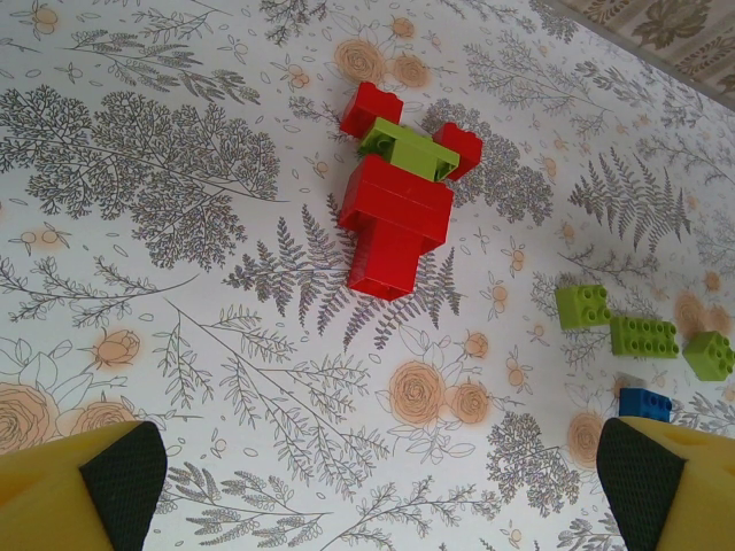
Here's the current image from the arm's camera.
In image terms, to be aligned with the gripper, the green brick seen at column 708, row 352 must travel to the left.
Looking at the gripper, you'd find the blue brick seen at column 639, row 402 off to the right in this shot.
